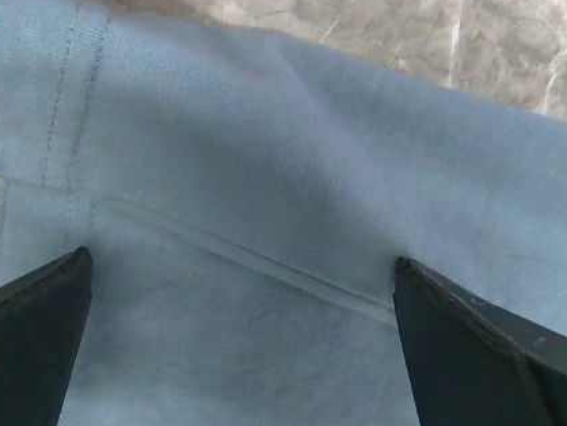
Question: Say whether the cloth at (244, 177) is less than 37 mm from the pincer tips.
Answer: Yes.

